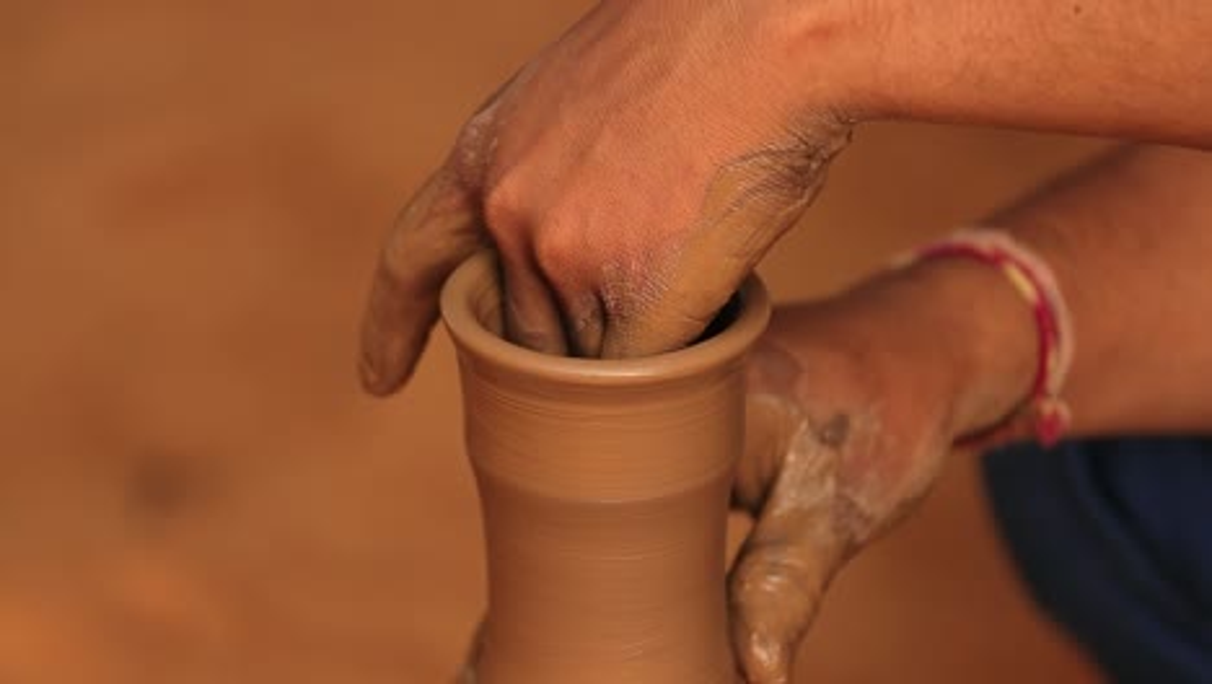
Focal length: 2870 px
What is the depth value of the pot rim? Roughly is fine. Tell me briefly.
In this image, the depth of the pot rim is roughly 70 centimetres.

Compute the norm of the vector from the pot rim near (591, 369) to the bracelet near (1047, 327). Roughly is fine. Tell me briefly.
The distance from the pot rim near (591, 369) to the bracelet near (1047, 327) is 24 centimetres.

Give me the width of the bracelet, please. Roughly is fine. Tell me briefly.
In reality, the bracelet is 7 centimetres wide.

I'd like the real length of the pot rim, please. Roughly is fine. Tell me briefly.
Measured end to end, the pot rim is approximately 8 centimetres.

